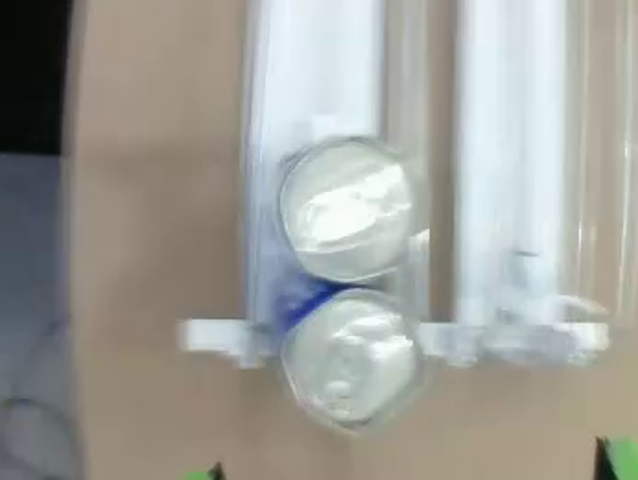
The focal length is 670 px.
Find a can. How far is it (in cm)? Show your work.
Position in the image: (349, 196)
Edges: (346, 137), (346, 281)
Apparent size = 281 − 137 = 144 px
Real size ≈ 5.0 cm
Depth = focal length × real size / apparent size = 670 × 5.0 / 144 = 23.3 cm
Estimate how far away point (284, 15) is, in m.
0.346
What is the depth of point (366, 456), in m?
0.386
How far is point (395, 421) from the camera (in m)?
0.388
